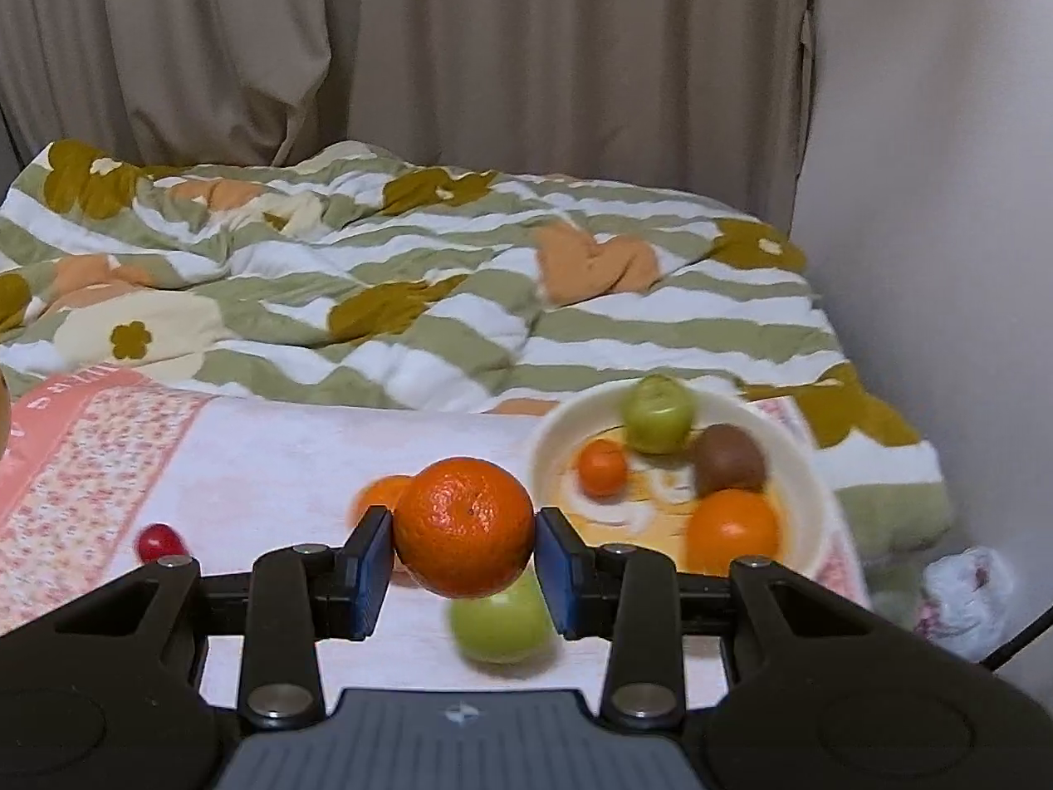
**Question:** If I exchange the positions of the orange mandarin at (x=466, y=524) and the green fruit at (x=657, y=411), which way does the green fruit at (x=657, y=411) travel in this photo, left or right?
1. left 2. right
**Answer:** 1

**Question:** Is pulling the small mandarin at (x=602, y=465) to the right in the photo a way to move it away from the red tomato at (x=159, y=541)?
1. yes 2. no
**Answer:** 1

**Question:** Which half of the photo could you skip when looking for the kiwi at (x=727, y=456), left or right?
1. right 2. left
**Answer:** 2

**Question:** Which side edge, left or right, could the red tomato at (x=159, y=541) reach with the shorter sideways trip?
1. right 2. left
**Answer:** 2

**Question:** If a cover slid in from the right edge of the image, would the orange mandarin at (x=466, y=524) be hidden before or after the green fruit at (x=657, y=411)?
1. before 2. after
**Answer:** 2

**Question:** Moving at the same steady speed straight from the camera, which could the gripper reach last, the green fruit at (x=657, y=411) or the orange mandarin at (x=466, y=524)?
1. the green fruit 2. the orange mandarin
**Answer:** 1

